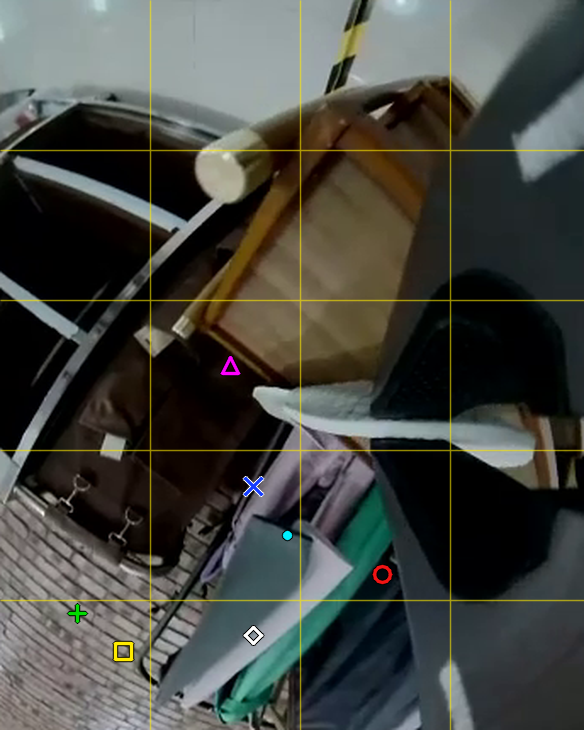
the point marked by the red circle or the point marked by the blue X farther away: The point marked by the red circle
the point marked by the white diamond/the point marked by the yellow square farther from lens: The point marked by the yellow square
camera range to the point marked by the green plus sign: 17.1 inches
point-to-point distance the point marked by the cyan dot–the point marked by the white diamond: 7.6 inches
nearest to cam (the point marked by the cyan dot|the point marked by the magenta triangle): The point marked by the cyan dot
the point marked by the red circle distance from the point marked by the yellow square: 38.7 inches
